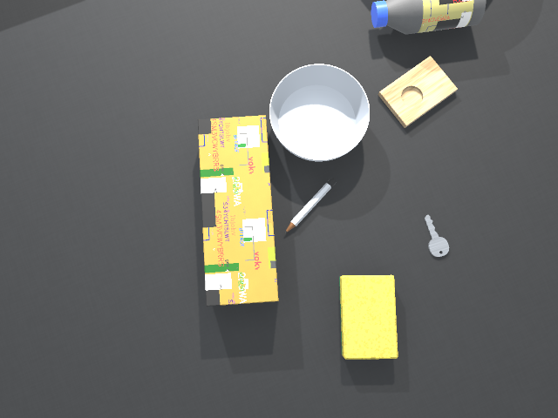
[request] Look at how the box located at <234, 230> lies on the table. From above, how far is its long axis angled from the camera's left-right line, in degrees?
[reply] 86
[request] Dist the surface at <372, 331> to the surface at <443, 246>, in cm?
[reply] 13.5
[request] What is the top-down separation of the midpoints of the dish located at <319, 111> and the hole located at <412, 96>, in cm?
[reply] 12.2
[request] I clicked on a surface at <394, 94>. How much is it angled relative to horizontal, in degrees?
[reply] 0
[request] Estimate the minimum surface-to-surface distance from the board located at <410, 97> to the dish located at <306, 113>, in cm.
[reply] 3.4
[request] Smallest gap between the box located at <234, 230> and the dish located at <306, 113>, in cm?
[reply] 0.4
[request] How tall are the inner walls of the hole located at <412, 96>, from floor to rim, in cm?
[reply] 0.5
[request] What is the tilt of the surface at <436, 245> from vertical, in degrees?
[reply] 90
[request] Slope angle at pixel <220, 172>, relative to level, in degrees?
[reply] 0
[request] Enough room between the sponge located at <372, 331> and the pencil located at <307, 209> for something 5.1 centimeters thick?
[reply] Yes.
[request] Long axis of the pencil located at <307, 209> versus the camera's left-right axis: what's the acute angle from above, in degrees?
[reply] 48
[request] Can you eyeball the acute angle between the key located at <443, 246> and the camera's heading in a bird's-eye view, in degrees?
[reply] 19
